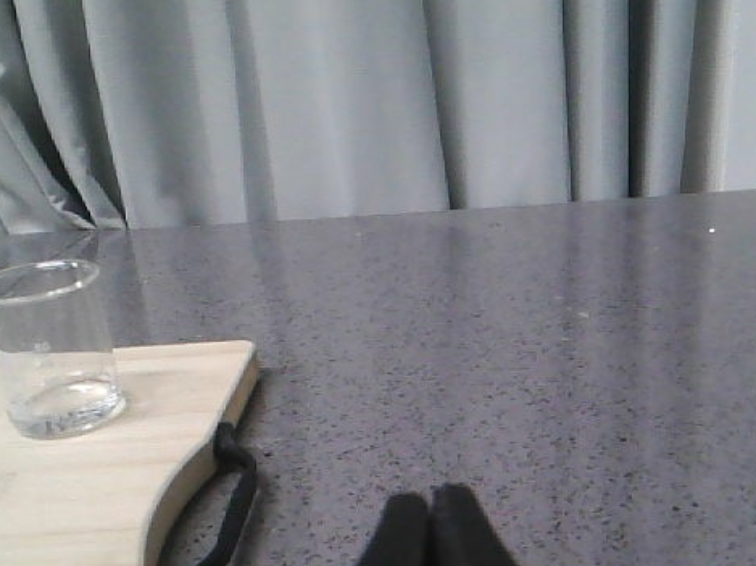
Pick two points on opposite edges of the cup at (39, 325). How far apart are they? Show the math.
Actual size ≈ 7.3 cm
Opposite edges: (27, 265), (61, 436)
Size in the image = √((61 - 27)² + (436 - 265)²) = 174 px
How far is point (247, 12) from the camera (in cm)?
67.7
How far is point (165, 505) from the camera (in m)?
0.272
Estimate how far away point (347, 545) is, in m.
0.268
